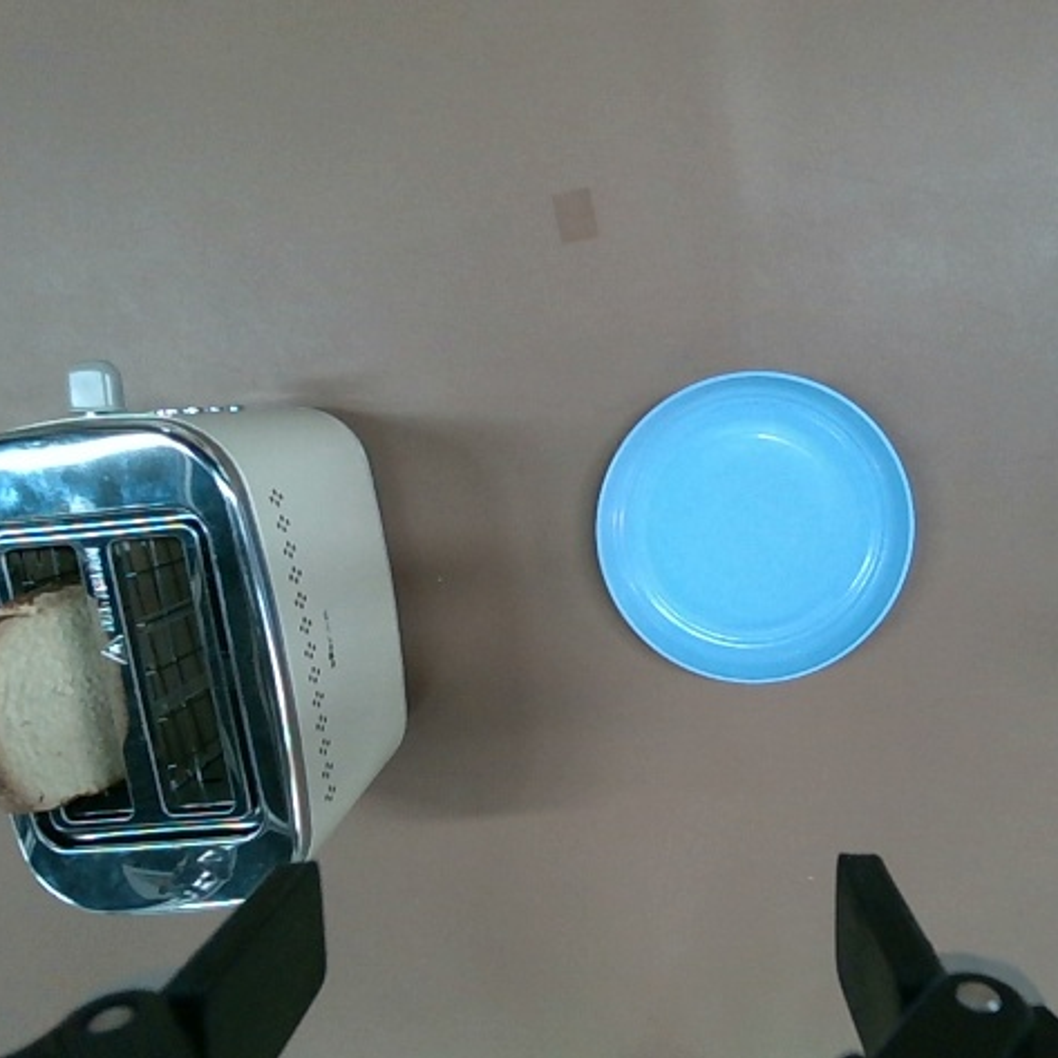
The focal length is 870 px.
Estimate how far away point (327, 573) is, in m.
0.469
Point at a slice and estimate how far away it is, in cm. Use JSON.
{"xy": [34, 698], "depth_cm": 39.2}
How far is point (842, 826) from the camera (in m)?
0.601
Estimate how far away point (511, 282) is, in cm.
54.4
